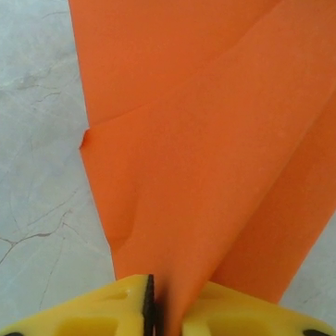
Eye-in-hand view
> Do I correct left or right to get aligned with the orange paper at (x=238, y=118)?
right
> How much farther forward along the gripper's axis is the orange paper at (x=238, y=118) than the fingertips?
roughly 0.027 meters
